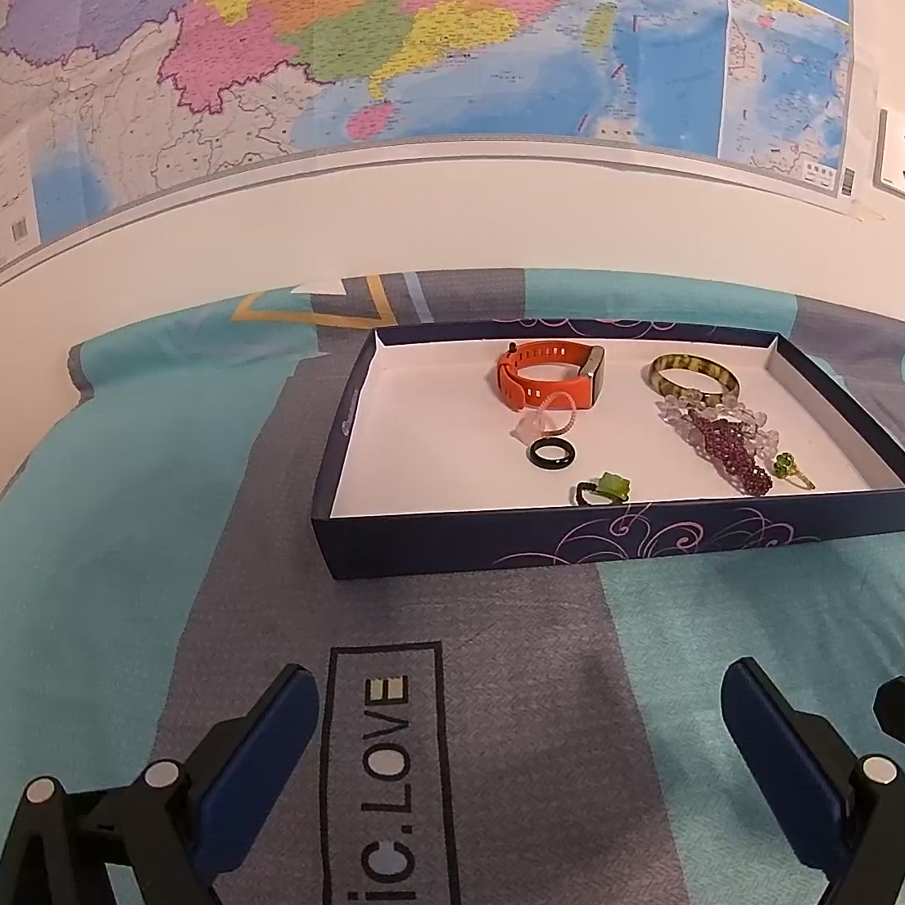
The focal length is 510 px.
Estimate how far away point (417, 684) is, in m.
0.159
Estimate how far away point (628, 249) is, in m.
0.364
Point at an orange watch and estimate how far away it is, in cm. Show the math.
Pixel: (520, 394)
Edges: (496, 375), (602, 373)
Apparent size = √((602 − 496)² + (375 − 373)²) = 106 px
Real size ≈ 5.9 cm
Distance = focal length × real size / apparent size = 510 × 5.9 / 106 = 28.4 cm
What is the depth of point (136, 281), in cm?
31.6
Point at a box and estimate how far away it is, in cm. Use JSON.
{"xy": [424, 479], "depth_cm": 23.3}
